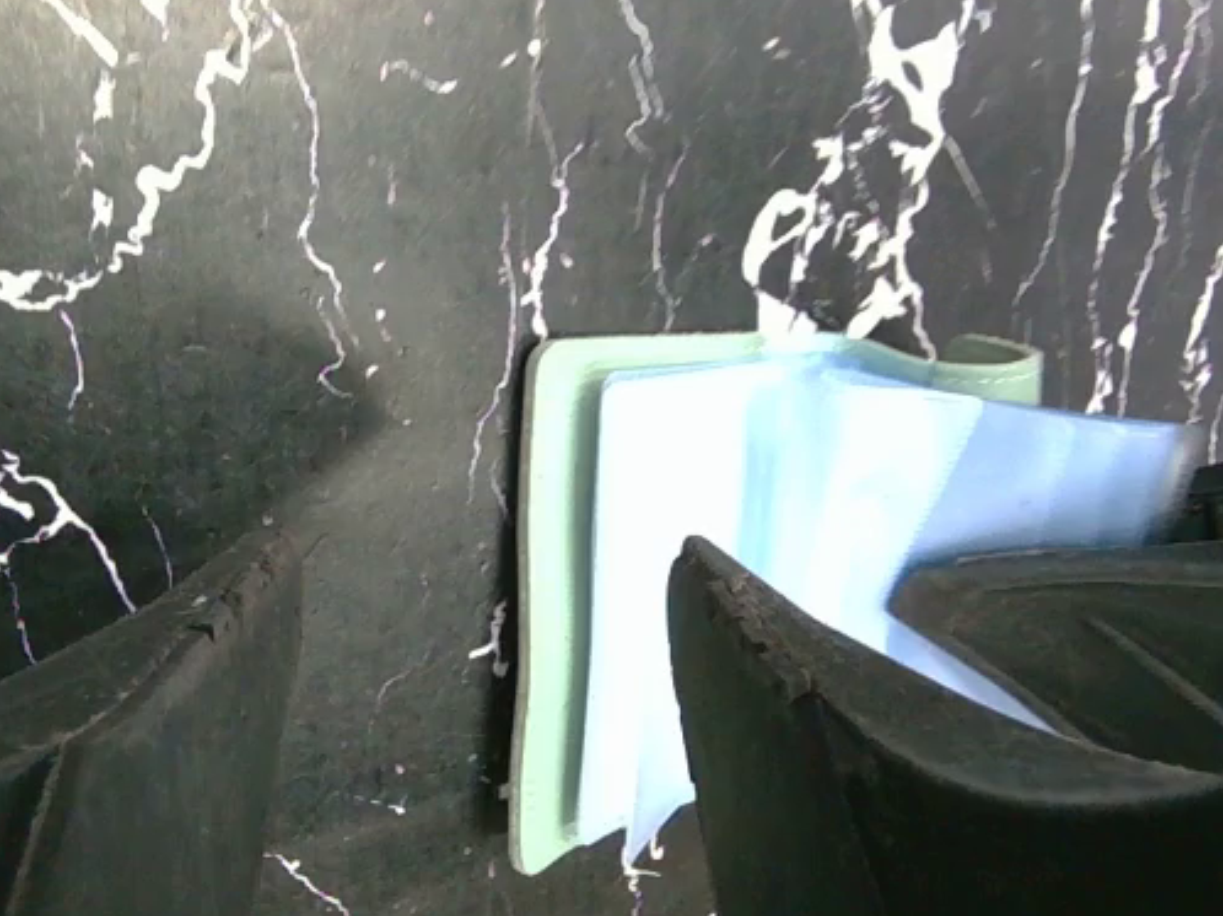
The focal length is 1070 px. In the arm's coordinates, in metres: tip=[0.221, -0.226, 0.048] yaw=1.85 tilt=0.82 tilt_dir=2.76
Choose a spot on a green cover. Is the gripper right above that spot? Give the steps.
Green cover: at (988, 369)
Where the gripper would land: (366, 489)
Gap right in the picture: about 0.124 m
Gap up in the picture: about 0.012 m
Picture right, in the arm's axes = (cos(yaw), sin(yaw)) = (cos(1.85), sin(1.85)) = (-0.276, 0.961)
Picture up, in the arm's axes = (-sin(yaw), cos(yaw)) = (-0.961, -0.276)
Move = gap right * picture right + gap up * picture up = 0.124 * (-0.276, 0.961) + 0.012 * (-0.961, -0.276) = (-0.046, 0.116) m
New position = tip + move = (0.221, -0.226) + (-0.046, 0.116) = (0.175, -0.110) m
Distance to move = sqrt((-0.046)^2 + 0.116^2) = 0.125 m
Lined up (within 0.02 m)? 0.125 >= 0.02, so no
